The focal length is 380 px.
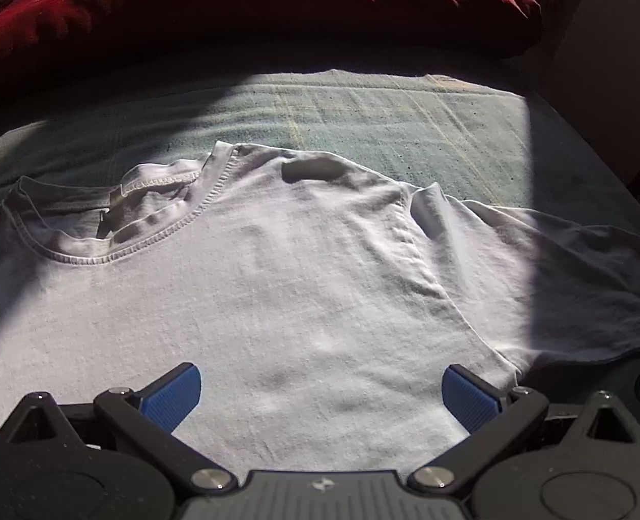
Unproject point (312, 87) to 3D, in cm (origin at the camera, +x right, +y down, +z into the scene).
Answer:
(-0.8, -18.4, 37.6)

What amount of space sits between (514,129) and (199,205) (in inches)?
14.51

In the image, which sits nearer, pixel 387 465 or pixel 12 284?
pixel 387 465

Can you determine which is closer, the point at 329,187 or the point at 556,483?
the point at 556,483

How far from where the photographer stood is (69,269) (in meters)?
0.21

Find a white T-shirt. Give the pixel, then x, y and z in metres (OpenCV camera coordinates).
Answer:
(276, 281), at (-0.025, 0.012, 0.219)

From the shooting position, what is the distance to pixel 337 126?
33.5cm

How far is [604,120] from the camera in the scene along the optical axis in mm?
1108

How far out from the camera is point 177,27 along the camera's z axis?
0.38 metres

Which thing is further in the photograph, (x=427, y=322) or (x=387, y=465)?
(x=427, y=322)

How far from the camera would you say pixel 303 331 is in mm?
202

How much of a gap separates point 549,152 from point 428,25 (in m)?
0.27

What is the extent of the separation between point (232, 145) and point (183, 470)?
0.852ft

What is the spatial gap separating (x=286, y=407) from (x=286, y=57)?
0.40 m

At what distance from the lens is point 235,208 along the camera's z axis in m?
0.25

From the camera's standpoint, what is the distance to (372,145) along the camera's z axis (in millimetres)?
323

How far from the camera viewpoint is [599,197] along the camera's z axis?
352 millimetres

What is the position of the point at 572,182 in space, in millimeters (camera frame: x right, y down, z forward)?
(285, -92, 356)
